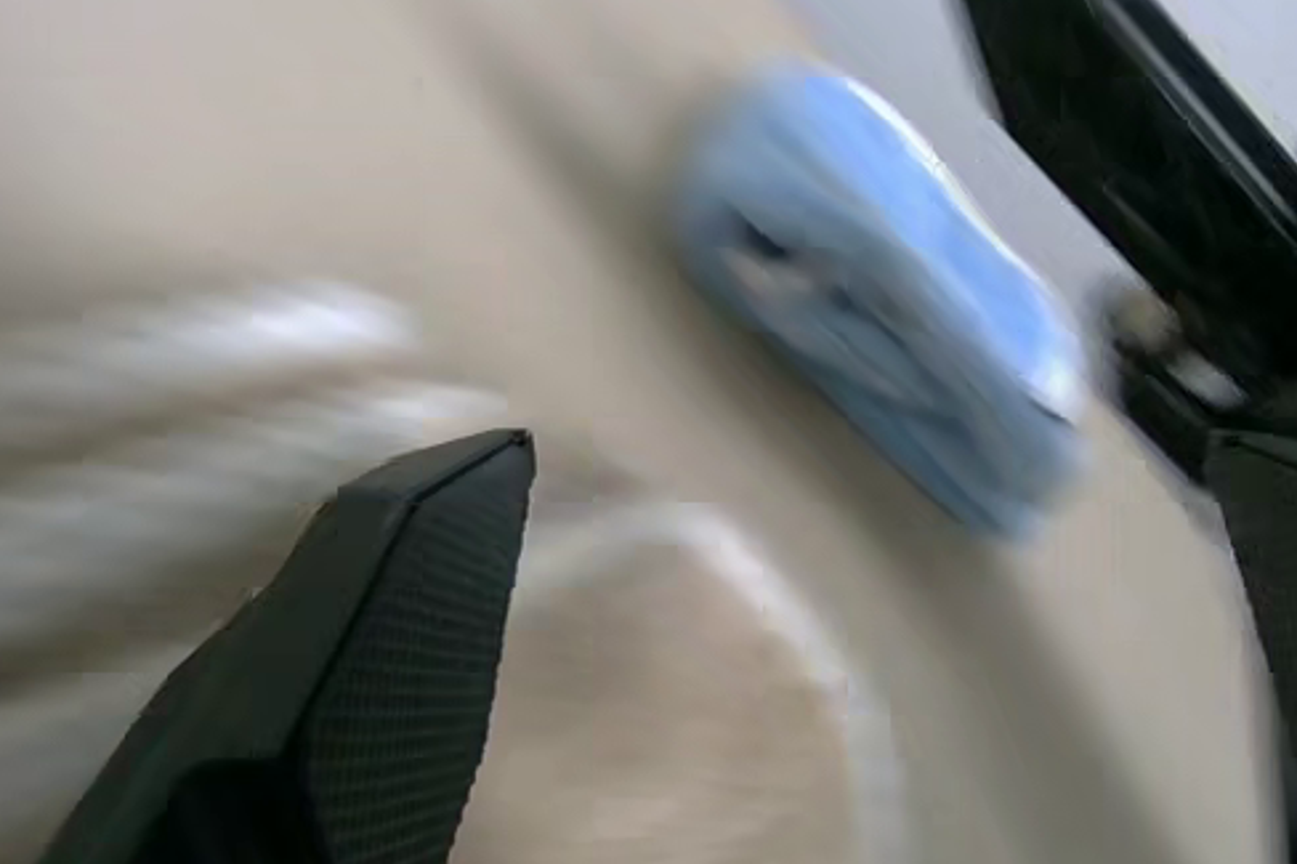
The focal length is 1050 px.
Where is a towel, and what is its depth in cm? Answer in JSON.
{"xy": [825, 227], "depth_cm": 28.7}
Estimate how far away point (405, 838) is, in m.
0.072
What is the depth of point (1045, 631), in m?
0.372
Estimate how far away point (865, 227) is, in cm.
28.9
